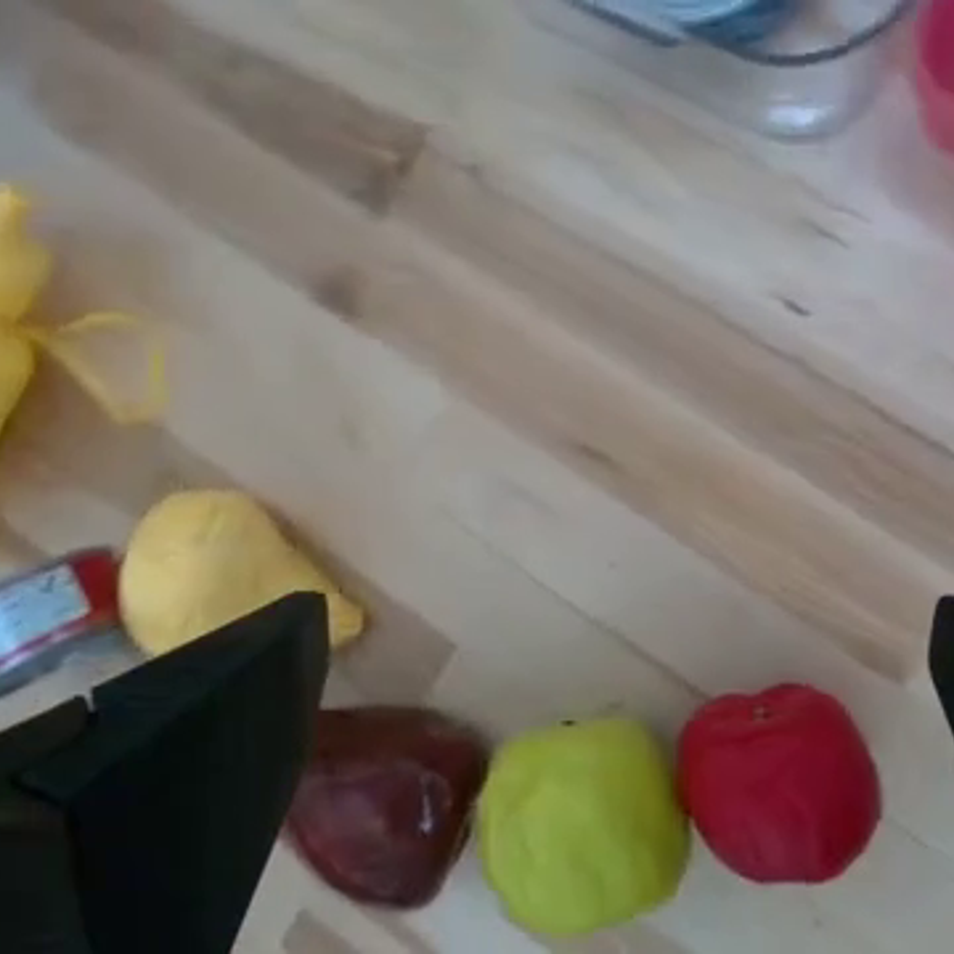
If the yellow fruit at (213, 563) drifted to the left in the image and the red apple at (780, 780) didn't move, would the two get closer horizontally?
no

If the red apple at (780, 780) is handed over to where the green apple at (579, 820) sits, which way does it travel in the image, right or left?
left

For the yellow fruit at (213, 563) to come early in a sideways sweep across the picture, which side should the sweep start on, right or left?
left

